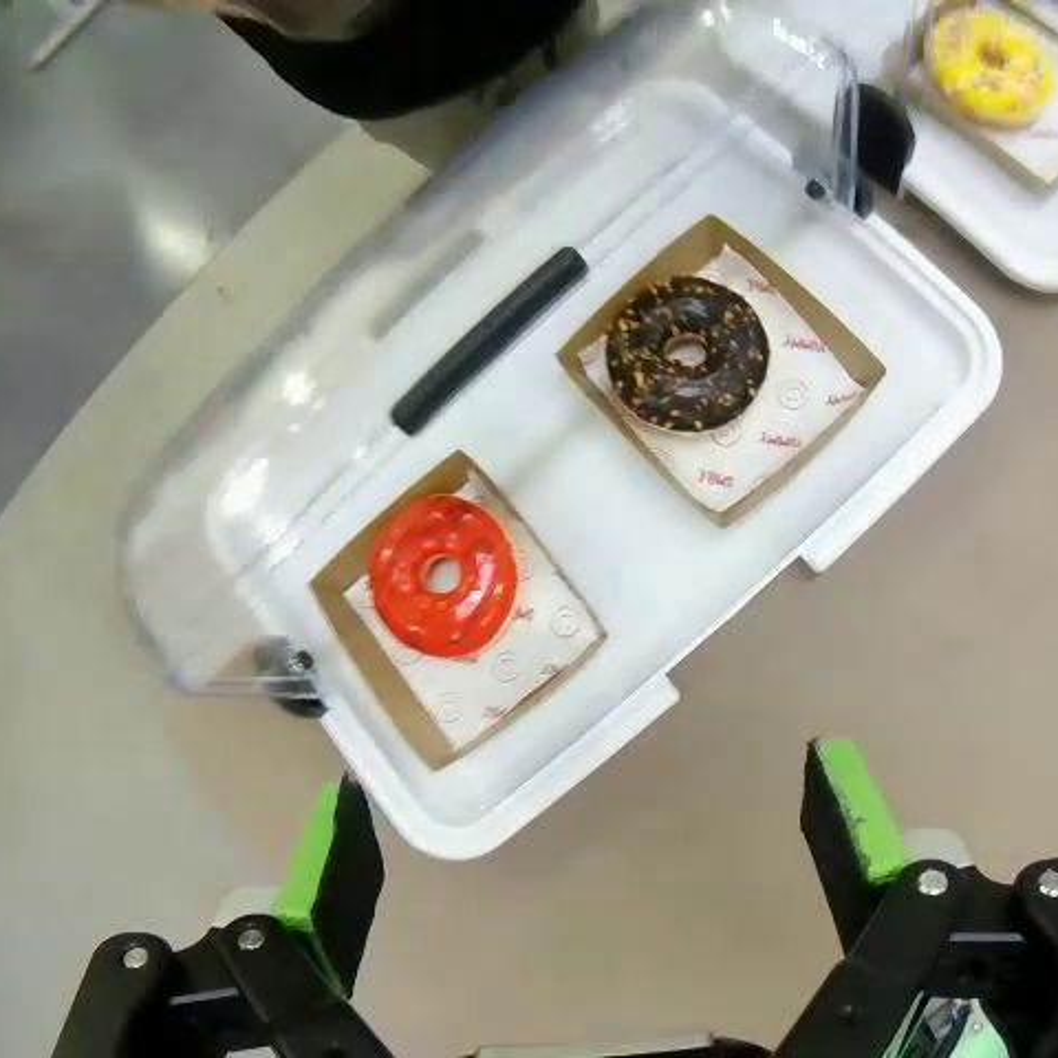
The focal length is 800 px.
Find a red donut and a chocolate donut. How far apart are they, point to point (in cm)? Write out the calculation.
Red donut: at (455, 622), depth ≈ 44.9 cm
Chocolate donut: at (688, 397), depth ≈ 42.7 cm
Difference in the image plane ≈ 18.0 cm
Depth difference = 44.9 − 42.7 = 2.2 cm
Straight-line distance = √(difference in the image plane² + depth difference²) = √(18.0² + 2.2²) = 18.1 cm
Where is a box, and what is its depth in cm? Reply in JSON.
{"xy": [708, 236], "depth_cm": 44.0}
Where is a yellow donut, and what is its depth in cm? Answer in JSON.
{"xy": [988, 65], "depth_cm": 39.4}
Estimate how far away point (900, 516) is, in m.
0.418
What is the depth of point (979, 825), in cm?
38.2
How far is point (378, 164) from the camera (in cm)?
163.9
